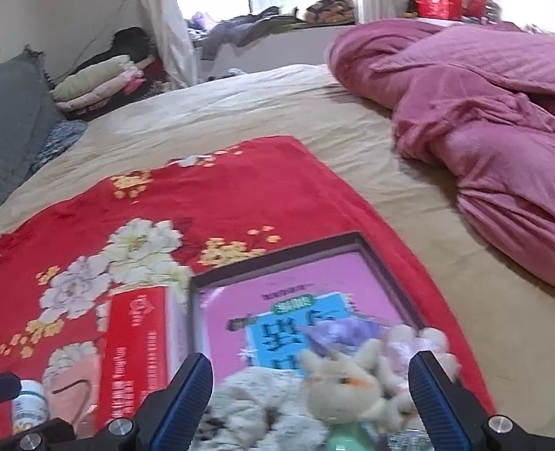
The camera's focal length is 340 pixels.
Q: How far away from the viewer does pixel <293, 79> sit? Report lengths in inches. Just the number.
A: 56.1
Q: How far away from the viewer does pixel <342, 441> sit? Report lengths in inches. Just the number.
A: 8.0
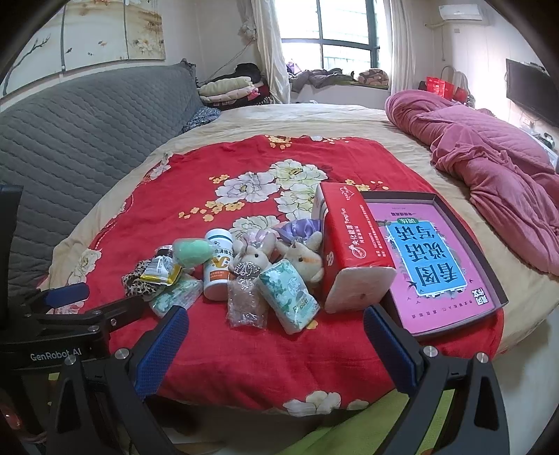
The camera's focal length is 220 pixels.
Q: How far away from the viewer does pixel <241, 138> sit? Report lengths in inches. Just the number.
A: 33.0
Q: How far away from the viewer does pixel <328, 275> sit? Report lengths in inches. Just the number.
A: 9.4
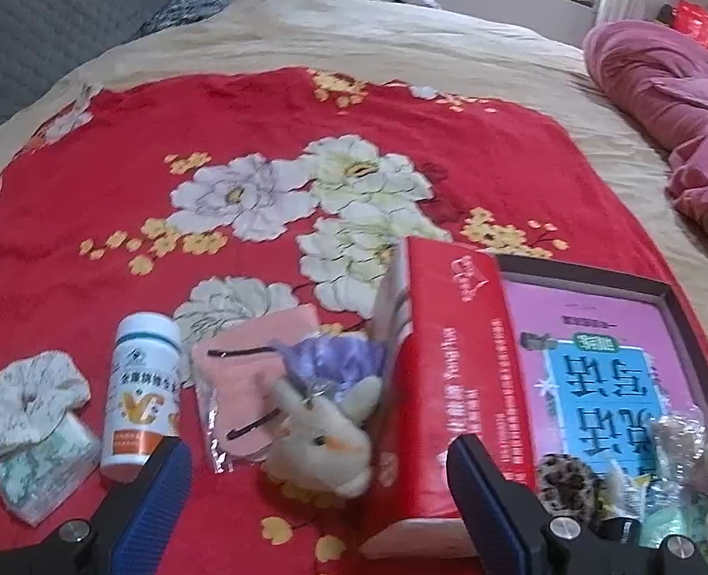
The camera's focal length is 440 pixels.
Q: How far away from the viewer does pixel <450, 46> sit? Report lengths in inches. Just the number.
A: 39.9
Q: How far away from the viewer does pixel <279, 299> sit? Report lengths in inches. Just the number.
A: 13.1
